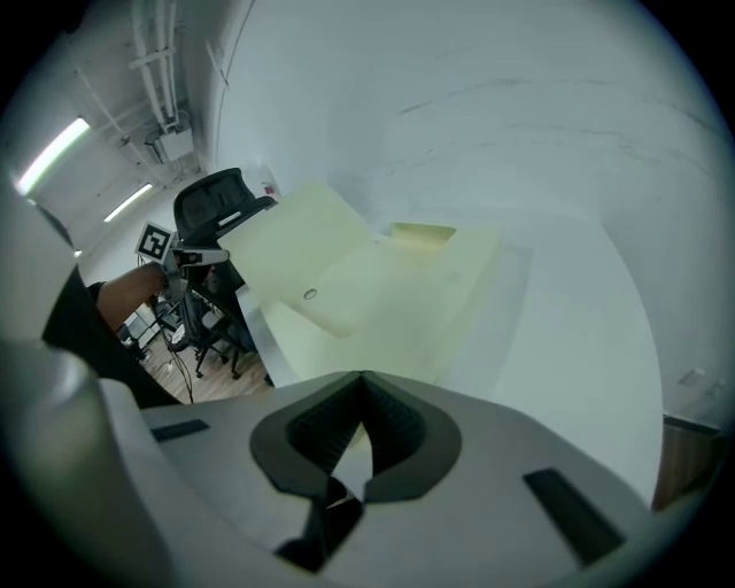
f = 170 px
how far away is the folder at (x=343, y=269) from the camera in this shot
373 mm
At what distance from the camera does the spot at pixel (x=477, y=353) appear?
156 mm
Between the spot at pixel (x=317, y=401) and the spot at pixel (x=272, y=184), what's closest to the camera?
the spot at pixel (x=317, y=401)
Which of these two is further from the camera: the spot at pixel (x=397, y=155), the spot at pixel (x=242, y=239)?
the spot at pixel (x=397, y=155)
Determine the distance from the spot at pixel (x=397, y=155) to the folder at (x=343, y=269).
427 mm
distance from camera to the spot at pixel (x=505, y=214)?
341 mm
